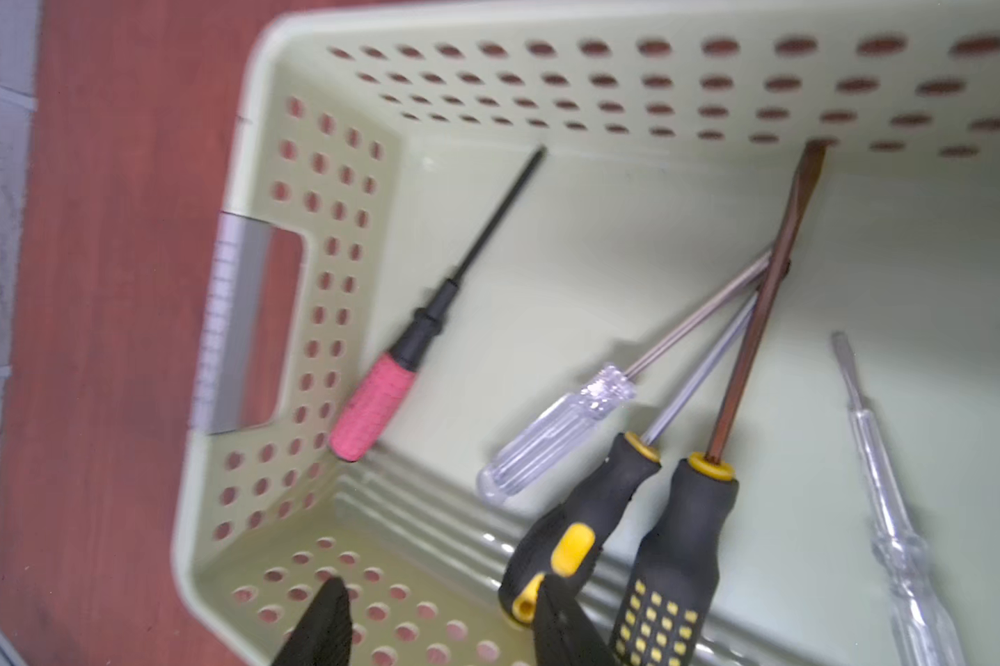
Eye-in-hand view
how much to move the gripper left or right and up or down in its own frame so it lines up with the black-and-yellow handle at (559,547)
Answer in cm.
3.9 centimetres right, 5.3 centimetres down

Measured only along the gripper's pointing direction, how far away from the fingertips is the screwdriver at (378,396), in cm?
12.1 centimetres

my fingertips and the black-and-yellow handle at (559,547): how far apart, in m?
0.089 metres

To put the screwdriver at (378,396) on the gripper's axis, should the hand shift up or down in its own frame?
Down

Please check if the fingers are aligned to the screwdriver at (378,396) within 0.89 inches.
No

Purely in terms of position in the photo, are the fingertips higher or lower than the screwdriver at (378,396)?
Lower

